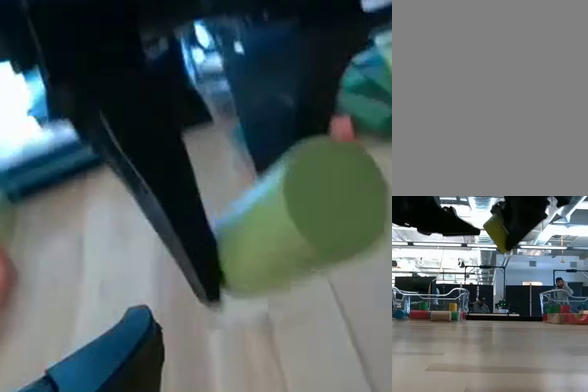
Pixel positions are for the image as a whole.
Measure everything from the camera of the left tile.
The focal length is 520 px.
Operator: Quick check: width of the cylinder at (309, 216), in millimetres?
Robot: It measures about 27 millimetres.
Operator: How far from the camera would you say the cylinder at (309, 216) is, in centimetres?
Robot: Somewhere near 11.8 centimetres.
